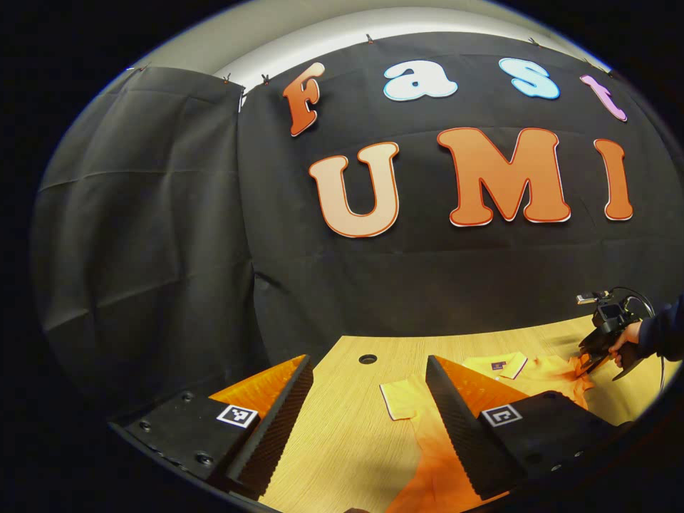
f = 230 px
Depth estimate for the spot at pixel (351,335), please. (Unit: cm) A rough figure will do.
78 cm.
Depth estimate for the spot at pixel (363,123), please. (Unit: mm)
629 mm.
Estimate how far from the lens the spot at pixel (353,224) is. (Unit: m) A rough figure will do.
0.70 m.
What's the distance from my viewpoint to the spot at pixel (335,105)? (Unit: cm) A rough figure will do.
65 cm.
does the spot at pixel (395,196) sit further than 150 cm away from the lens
No.
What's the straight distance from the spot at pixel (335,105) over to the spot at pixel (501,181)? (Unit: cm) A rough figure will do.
63 cm.
